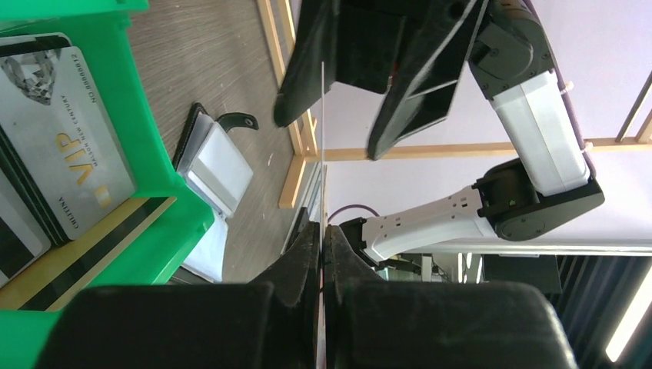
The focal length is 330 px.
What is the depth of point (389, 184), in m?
0.87
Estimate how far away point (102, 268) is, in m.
0.15
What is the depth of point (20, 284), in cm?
13.7
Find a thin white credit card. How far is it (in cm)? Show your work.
Pixel: (55, 123)
Opposite edges: (26, 53), (95, 222)
Apparent size = √((95 − 26)² + (222 − 53)²) = 183 px
Real size ≈ 8.4 cm
Distance = focal length × real size ÷ apparent size = 330 × 8.4 ÷ 183 = 15.1 cm
